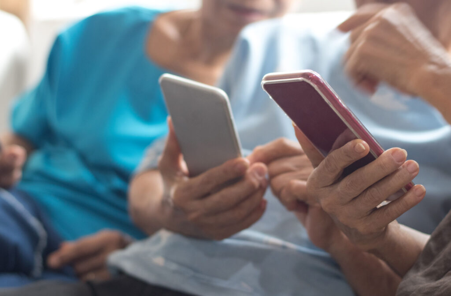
Check whether the distance from the camera to the maroon smartphone near (321, 115) is below 30 inches. (yes/no)

Yes

Estimate the extra distance from the camera to point (86, 251) compared with point (371, 221). I need it in inches.

It's 16.1 inches farther away.

Is point (138, 192) located more distant from the camera compared to the white smartphone near (201, 123)? (yes/no)

Yes

